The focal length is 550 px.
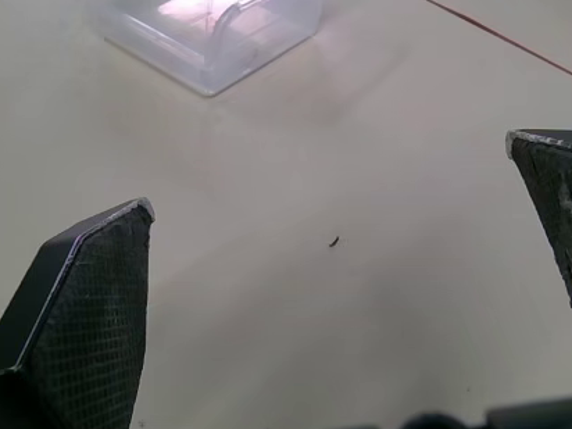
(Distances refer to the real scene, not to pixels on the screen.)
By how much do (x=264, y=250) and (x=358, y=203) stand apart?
42mm

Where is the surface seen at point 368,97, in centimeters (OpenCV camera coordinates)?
(3.7, -5.2, 24.4)

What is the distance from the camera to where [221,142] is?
211mm

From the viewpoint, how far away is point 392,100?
0.801 ft

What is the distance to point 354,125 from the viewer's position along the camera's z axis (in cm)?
22.9

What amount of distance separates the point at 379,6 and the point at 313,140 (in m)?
0.124

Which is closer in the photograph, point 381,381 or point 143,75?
point 381,381

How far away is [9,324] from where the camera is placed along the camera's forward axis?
0.065m

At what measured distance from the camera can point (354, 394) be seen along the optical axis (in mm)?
143

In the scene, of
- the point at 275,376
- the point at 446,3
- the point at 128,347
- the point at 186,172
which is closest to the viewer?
the point at 128,347

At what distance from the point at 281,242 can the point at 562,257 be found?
10.3 centimetres

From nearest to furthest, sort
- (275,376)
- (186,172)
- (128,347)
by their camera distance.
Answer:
(128,347)
(275,376)
(186,172)

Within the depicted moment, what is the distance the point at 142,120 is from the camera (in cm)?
21.3

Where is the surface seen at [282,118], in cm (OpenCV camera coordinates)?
(-0.1, -4.0, 22.6)

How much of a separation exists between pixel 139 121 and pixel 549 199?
0.163 metres

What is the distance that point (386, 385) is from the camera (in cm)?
14.6

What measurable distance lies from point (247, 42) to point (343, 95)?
4.9 cm

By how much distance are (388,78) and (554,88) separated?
84mm

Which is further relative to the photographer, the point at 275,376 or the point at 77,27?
the point at 77,27

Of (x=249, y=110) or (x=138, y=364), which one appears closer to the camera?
(x=138, y=364)

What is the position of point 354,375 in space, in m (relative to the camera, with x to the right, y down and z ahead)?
(0.018, 0.042, 0.147)

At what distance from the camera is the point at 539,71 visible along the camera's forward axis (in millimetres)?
275

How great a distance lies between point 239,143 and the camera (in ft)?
0.694
